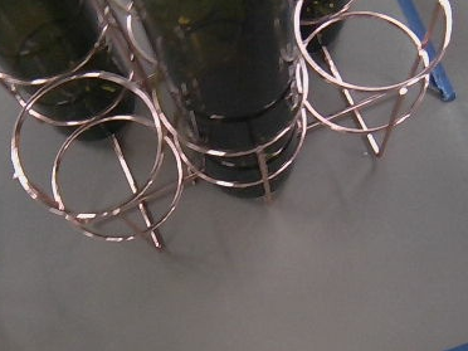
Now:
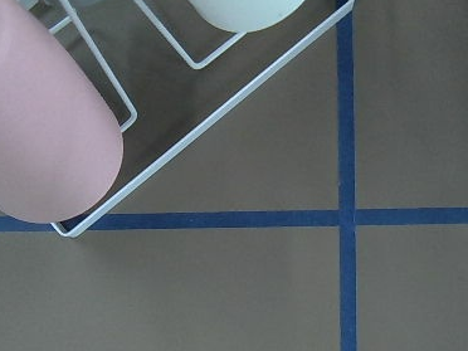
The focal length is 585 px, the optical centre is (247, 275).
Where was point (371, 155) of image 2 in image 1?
out of view
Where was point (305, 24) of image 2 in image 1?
out of view
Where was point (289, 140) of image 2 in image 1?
out of view
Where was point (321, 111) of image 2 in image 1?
out of view
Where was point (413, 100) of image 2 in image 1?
out of view
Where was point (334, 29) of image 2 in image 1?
out of view
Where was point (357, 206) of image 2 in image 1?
out of view
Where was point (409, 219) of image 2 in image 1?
out of view
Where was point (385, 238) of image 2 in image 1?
out of view
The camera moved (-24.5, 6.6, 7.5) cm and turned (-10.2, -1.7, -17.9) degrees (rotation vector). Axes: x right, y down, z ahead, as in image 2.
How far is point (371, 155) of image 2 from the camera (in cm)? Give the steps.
In image 1: out of view, so can't triangulate
Depth ≈ 35.4 cm
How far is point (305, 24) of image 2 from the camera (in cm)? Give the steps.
In image 1: out of view, so can't triangulate
Depth ≈ 35.5 cm
